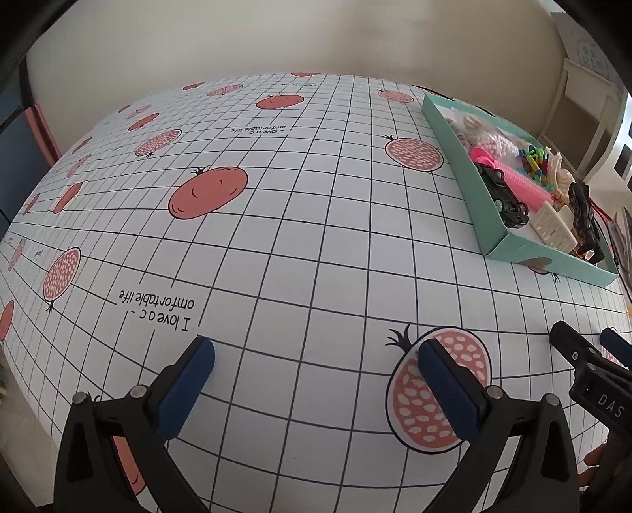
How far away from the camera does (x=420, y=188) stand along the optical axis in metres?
0.18

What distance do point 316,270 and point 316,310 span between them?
0.98 inches

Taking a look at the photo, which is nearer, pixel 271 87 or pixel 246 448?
pixel 246 448

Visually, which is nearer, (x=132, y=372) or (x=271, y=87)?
(x=132, y=372)

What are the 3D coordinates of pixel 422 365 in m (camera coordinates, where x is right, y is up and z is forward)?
(0.051, -0.045, 0.102)

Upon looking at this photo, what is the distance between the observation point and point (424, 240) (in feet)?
0.49

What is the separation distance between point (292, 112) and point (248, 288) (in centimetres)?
25.0

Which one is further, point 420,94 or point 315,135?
point 420,94

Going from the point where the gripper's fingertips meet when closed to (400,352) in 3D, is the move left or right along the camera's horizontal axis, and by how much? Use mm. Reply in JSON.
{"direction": "right", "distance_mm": 43}

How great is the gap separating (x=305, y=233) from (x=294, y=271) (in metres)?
0.03

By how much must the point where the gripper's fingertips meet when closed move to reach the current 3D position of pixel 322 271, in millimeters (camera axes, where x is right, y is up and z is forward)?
(4, 35, 7)

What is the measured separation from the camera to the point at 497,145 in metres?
0.17

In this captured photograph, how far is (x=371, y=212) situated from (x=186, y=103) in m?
0.44

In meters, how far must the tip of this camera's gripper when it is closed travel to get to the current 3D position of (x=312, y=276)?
0.03

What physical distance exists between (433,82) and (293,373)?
0.66 metres

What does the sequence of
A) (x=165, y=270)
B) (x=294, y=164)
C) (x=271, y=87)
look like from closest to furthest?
(x=165, y=270) → (x=294, y=164) → (x=271, y=87)

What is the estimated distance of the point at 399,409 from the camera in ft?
0.32

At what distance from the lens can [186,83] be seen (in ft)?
1.55

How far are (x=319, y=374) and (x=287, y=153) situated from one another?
0.19 metres

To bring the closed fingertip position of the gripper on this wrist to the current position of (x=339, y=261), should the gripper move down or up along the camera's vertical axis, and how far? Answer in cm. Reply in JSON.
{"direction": "up", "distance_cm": 4.1}

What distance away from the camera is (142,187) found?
19.0 cm

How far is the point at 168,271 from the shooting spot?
138mm

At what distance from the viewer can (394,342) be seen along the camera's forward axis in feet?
0.38

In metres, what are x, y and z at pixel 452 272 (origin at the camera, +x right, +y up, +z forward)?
(0.087, 0.000, 0.137)

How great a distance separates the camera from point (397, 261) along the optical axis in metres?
0.14

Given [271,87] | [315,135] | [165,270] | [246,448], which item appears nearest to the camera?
[246,448]

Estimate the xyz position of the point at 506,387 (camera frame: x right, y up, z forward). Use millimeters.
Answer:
(111, -67, 96)
